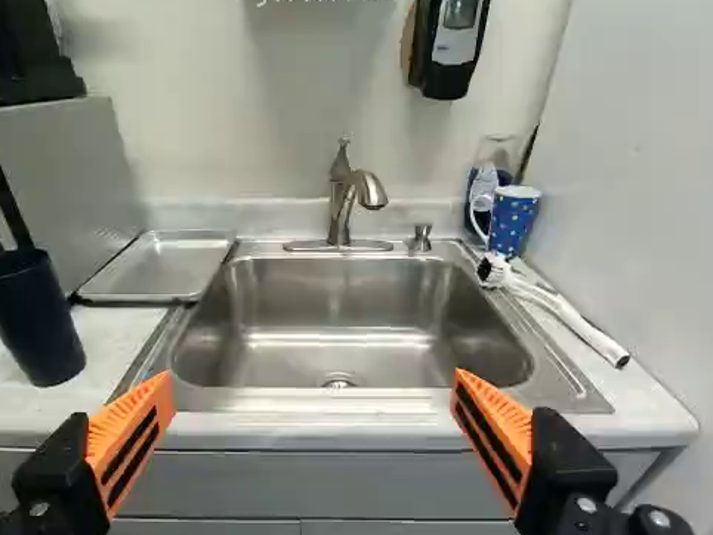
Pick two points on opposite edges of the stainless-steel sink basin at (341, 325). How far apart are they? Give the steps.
Real size ~ 60.0 cm
Edge pixels: (173, 325), (537, 326)
Size in the image = sqrt((537 - 173)**2 + (326 - 325)**2) = 364 px
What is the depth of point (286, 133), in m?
0.81
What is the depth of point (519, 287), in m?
0.64
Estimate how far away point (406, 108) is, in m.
0.78
